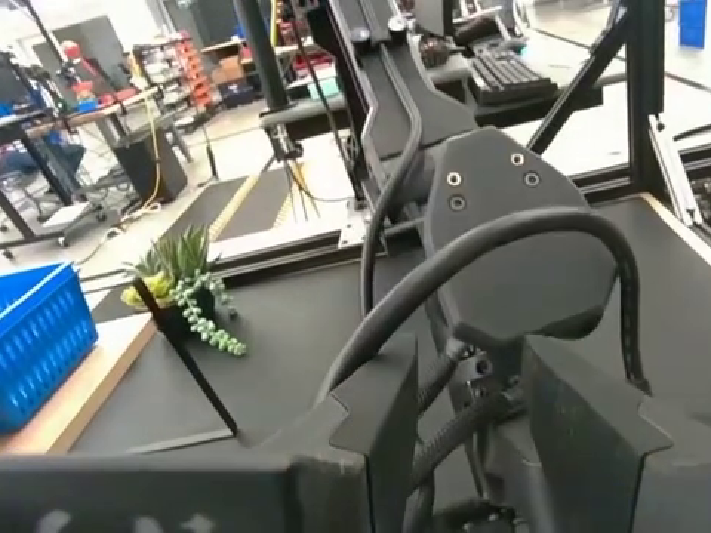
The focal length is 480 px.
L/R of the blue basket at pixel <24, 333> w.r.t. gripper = left
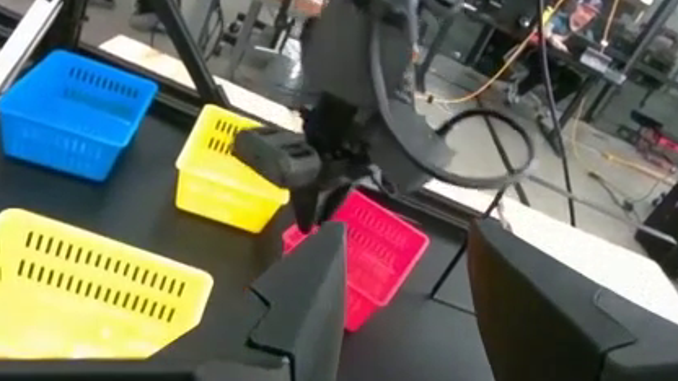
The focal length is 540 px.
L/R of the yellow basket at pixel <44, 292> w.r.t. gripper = left
